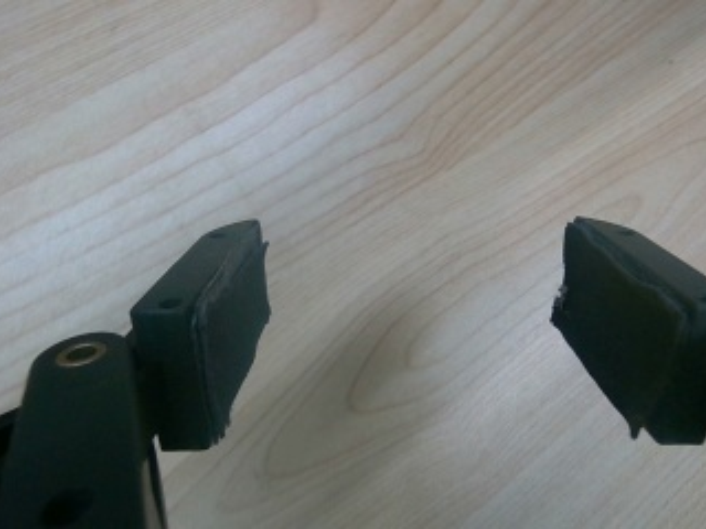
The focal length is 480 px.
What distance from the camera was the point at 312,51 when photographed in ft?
0.559

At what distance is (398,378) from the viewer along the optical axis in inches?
5.80

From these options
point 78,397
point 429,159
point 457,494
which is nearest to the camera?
point 78,397

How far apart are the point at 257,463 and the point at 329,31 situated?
0.480 feet

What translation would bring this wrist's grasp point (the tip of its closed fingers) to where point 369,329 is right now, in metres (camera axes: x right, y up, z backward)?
(-0.006, -0.025, -0.043)

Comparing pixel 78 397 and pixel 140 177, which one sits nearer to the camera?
pixel 78 397

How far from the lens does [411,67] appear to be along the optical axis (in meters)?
0.172

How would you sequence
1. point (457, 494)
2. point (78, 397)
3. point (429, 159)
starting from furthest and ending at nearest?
point (429, 159) > point (457, 494) > point (78, 397)

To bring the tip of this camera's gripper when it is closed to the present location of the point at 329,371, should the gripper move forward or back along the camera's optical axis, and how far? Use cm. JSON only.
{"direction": "forward", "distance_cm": 3.9}

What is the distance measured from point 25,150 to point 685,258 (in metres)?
0.223

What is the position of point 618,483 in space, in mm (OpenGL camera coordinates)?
(84, -69, -144)

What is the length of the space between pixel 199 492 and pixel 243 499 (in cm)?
1.2

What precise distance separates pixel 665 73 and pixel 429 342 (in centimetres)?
14.3

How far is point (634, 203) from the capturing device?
0.166 m

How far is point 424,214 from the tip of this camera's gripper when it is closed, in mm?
55

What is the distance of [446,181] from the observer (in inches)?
6.42

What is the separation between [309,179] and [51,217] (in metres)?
0.079

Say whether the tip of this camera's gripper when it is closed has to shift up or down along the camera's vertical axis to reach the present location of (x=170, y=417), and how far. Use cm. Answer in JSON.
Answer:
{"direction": "down", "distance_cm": 2.9}

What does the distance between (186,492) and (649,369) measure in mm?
123

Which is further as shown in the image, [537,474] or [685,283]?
[537,474]

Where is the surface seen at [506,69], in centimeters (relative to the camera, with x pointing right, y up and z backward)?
(5.7, 7.3, -17.5)

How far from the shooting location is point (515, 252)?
0.159 m

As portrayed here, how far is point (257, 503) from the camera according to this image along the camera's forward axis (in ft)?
0.450

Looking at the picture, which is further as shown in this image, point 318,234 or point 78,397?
point 318,234

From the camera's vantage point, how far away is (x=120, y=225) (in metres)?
0.152

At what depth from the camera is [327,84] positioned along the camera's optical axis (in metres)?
0.168

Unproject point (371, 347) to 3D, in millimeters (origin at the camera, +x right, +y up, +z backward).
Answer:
(6, -26, -149)
